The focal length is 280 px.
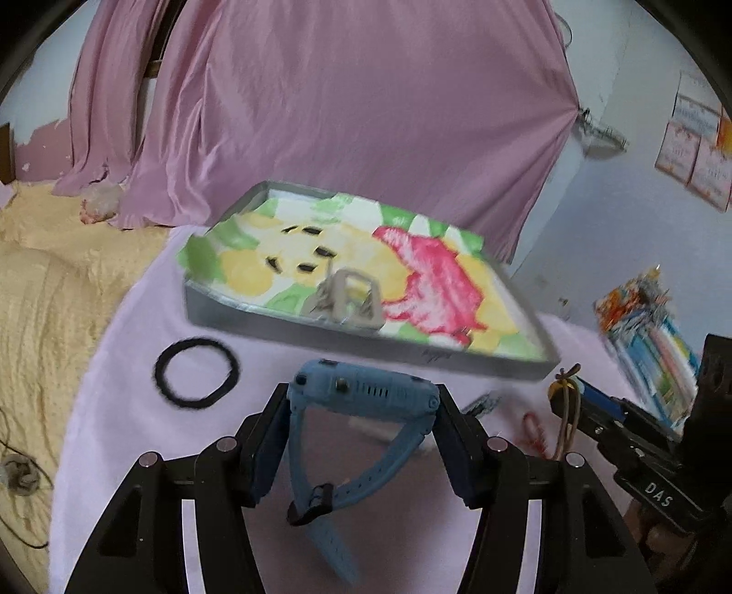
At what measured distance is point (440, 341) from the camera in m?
0.248

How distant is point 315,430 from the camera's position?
0.513ft

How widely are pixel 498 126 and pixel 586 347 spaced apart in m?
0.886

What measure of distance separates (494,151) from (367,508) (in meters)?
1.162

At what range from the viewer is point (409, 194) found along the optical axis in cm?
95.0

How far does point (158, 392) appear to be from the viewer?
132mm

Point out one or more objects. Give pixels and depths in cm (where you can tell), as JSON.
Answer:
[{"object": "grey tray", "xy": [275, 325], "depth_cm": 17.3}, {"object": "yellow blanket", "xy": [46, 283]}, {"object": "blue wristwatch", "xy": [366, 391], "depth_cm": 9.0}, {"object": "colourful packet", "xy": [650, 329]}, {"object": "black hair band", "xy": [197, 377]}]

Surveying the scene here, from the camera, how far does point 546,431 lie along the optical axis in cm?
21.5

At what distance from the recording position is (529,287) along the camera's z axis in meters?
1.303

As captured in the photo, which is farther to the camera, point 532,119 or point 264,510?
point 532,119

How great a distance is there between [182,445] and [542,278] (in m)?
1.534

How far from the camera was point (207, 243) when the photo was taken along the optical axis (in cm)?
19.5

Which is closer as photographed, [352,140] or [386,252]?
[386,252]

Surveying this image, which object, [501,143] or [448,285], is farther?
[501,143]

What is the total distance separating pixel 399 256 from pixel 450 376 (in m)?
0.180

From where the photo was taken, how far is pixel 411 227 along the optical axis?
0.383 meters

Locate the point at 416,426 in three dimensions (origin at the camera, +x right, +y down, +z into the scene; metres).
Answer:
(0.019, 0.038, 0.094)

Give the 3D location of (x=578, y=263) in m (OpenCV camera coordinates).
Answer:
(1.008, -0.255, 1.005)
